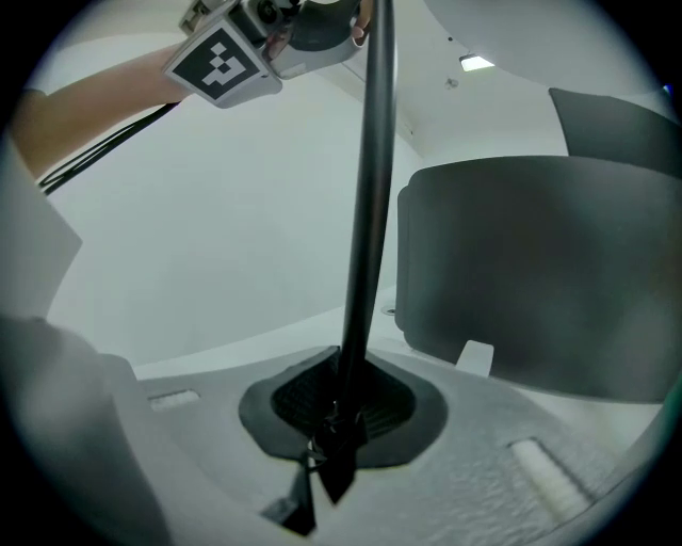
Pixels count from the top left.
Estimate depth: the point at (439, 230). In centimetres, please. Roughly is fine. Roughly 17 cm
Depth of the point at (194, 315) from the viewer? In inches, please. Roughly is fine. Roughly 26 in
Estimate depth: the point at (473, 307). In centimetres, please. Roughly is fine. Roughly 15 cm
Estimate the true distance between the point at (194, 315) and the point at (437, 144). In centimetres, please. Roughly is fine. Roughly 398 cm
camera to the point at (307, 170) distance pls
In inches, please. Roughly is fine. Roughly 41 in
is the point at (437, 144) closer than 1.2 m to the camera No
